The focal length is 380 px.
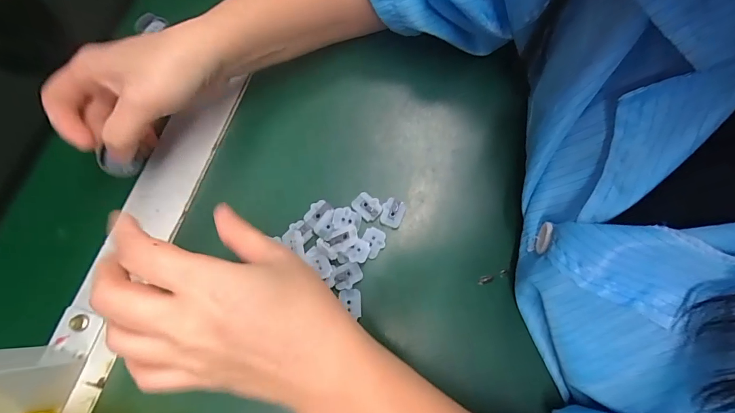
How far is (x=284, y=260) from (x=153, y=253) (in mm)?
61

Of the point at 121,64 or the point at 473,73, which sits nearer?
the point at 121,64

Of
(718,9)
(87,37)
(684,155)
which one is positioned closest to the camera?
(718,9)

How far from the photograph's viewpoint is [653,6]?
15.9 cm

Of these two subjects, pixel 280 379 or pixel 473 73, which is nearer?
pixel 280 379

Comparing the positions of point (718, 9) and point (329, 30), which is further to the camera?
point (329, 30)

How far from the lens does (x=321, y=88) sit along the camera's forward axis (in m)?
0.322

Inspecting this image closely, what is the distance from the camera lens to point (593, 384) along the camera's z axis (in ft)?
0.701

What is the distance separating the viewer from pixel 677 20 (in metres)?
0.157

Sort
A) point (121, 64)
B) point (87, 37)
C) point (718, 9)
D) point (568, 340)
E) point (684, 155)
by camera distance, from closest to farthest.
point (718, 9)
point (684, 155)
point (568, 340)
point (121, 64)
point (87, 37)

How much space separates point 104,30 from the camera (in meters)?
0.893

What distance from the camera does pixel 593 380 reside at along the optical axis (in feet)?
0.699

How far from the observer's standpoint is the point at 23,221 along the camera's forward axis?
293mm

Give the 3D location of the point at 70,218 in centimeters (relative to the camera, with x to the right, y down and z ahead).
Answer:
(-24.5, 1.0, 31.1)

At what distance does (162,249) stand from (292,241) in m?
0.099

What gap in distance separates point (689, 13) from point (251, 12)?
0.239m

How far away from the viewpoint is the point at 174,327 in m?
0.171

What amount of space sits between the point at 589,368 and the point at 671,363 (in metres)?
0.038

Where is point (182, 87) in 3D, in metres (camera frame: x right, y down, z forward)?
(-0.119, -0.076, 0.242)

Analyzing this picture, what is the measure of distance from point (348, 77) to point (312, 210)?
12.2 cm

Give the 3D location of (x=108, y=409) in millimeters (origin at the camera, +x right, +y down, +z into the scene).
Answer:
(-174, 136, 253)

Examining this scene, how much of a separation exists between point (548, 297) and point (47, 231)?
0.367 metres

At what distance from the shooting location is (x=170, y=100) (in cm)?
24.2
